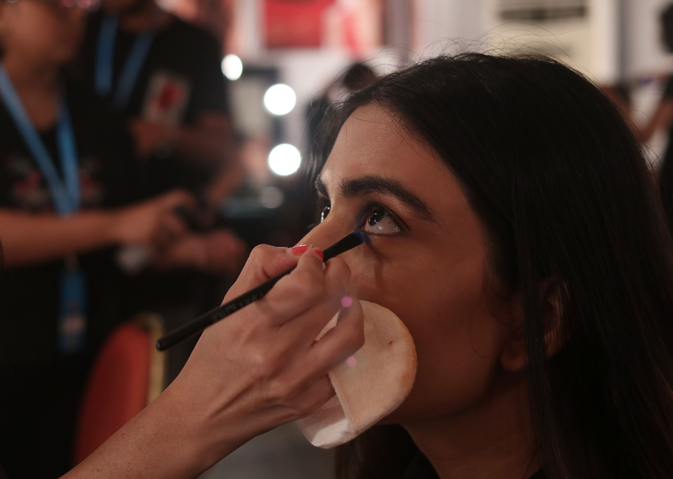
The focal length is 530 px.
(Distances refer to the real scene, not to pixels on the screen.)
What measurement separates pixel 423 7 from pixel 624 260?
135 inches

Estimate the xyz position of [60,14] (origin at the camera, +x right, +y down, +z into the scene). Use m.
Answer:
(-0.65, -0.53, 1.25)

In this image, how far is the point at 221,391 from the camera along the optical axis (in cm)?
53

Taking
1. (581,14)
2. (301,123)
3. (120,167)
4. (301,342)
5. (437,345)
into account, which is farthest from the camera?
(301,123)

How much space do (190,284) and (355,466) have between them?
97 cm

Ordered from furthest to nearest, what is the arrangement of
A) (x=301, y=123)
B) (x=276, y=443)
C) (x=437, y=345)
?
(x=301, y=123) → (x=276, y=443) → (x=437, y=345)

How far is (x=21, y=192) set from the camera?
125 cm

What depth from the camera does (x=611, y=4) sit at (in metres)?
3.16

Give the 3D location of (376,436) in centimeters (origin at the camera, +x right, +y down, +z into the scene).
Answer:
(8, 37, 100)

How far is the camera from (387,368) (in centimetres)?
60

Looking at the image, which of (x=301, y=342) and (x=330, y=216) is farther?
(x=330, y=216)

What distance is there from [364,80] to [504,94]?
1.25ft

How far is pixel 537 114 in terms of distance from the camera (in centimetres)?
70

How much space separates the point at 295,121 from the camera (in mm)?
3951

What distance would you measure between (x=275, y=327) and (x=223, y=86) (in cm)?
164

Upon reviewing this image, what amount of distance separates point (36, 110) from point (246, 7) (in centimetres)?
290

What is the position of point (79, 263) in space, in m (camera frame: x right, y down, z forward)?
(-0.65, 0.06, 1.35)

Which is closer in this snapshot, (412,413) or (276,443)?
(412,413)

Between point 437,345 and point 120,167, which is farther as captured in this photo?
point 120,167

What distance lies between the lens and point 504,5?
3281 mm

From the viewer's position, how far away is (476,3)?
338 cm

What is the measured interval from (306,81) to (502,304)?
3.59 meters

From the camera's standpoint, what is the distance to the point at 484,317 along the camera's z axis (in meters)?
0.70
